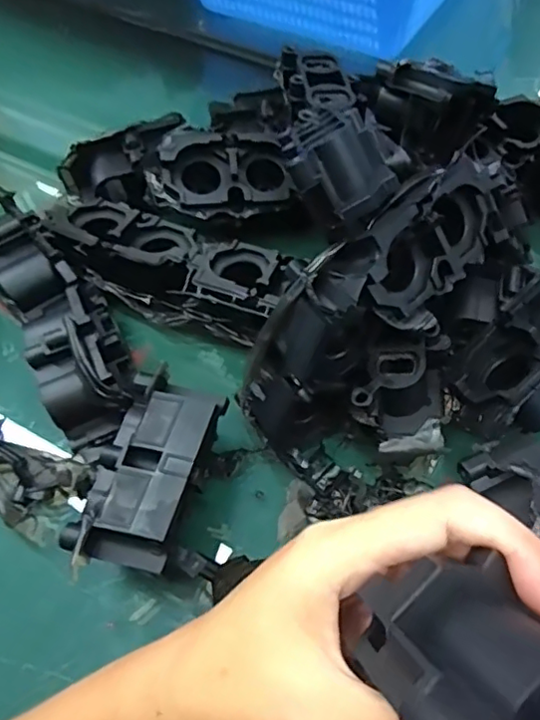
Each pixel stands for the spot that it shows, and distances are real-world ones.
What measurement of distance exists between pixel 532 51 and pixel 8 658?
83.7 cm

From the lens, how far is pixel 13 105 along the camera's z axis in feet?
3.920

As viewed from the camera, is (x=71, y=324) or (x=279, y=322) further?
(x=71, y=324)

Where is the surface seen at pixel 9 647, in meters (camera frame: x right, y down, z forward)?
(-0.131, 0.148, 0.316)

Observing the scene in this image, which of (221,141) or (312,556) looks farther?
(221,141)

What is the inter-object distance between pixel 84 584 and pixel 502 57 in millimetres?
793

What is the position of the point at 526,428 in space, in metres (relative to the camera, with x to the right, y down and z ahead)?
(0.143, 0.039, 0.307)

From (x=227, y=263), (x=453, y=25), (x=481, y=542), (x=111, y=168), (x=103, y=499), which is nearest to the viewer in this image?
(x=481, y=542)

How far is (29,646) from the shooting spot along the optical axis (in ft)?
1.040

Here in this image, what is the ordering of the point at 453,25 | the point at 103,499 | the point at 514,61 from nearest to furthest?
1. the point at 103,499
2. the point at 453,25
3. the point at 514,61

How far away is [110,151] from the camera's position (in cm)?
45.9

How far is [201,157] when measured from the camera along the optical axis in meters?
0.433

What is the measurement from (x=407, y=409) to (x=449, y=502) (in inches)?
7.09

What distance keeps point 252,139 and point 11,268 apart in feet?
0.611

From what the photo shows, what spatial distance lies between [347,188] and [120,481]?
190 mm

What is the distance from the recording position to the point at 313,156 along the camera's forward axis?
0.962 ft

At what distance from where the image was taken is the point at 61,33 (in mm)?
775

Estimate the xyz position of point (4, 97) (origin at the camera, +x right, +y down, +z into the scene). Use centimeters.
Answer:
(-48.9, -49.4, 118.5)

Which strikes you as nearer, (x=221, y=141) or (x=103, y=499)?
(x=103, y=499)

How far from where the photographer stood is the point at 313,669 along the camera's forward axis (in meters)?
0.155

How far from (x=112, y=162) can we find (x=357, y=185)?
0.757 feet

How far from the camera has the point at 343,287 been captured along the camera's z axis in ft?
0.957

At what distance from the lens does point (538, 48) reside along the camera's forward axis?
0.721 meters
